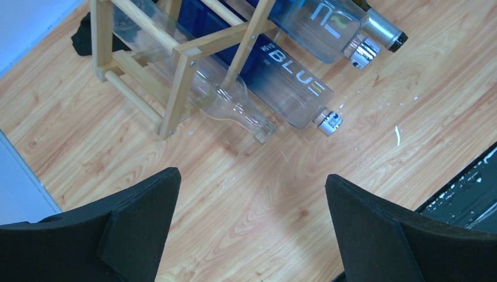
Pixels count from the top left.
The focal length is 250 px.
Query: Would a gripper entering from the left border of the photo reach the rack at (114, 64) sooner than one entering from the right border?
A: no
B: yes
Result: B
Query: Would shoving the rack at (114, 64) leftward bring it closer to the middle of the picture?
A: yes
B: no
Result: B
